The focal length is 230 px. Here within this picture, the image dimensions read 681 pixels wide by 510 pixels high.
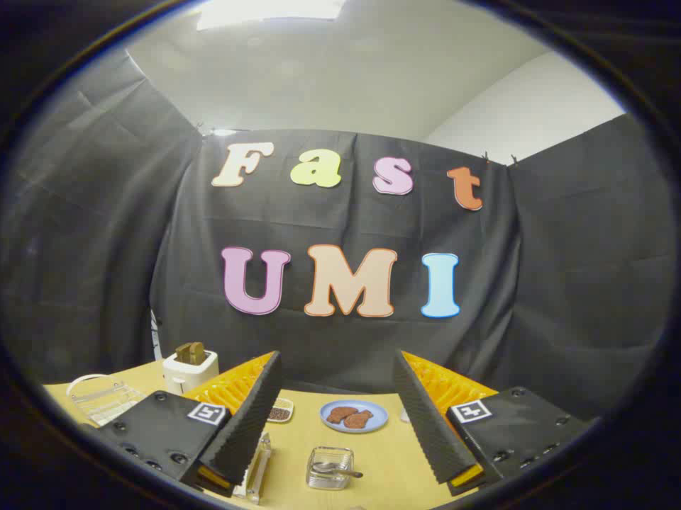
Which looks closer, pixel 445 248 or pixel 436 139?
pixel 445 248

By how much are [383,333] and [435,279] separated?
0.31 meters

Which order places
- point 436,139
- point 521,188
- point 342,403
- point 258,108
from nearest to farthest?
point 342,403, point 521,188, point 258,108, point 436,139

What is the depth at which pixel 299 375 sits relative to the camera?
2.550 feet

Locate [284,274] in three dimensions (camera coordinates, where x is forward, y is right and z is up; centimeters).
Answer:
(87.2, -21.7, -8.5)

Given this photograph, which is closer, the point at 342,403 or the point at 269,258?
the point at 342,403

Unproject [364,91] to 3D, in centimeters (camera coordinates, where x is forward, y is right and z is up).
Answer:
(159.8, 21.6, 172.4)

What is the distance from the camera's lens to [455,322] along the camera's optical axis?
2.611 feet

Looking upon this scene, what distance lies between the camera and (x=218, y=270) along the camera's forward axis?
2.848 ft

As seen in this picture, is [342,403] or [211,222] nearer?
[342,403]

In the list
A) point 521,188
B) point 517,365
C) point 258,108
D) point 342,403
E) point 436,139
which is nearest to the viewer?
point 342,403

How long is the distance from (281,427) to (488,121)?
2.28m

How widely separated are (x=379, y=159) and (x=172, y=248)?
42.77 inches

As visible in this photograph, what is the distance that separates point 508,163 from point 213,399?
1622 mm

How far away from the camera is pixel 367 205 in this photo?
95.9 cm

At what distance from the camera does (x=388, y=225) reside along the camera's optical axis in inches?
36.74

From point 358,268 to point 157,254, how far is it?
92.6 centimetres

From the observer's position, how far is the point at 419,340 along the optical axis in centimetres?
79.1

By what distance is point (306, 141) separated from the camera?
1.05 metres

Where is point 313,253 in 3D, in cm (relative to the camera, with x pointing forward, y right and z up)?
(89.4, -10.6, 0.8)

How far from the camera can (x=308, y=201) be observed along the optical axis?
37.52 inches

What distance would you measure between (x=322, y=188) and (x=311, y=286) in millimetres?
484

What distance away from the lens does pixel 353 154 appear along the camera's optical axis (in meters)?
1.03
